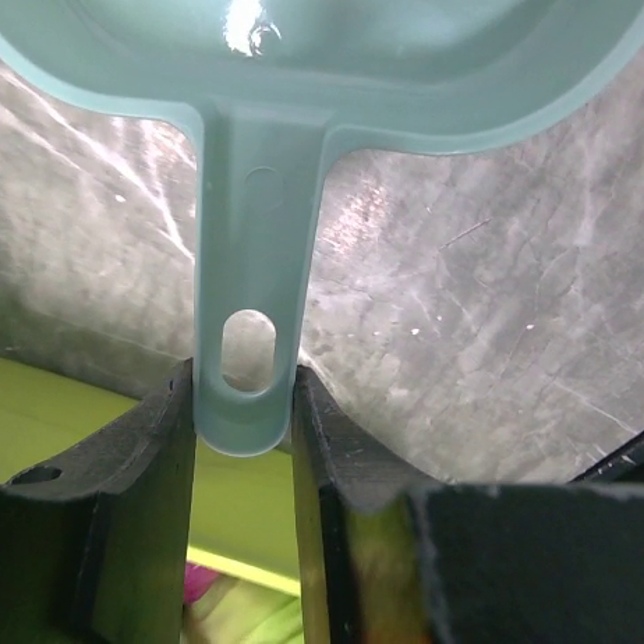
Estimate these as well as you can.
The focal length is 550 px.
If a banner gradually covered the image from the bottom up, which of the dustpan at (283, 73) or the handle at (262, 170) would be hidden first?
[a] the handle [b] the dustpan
a
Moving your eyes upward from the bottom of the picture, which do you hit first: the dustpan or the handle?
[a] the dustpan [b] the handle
b
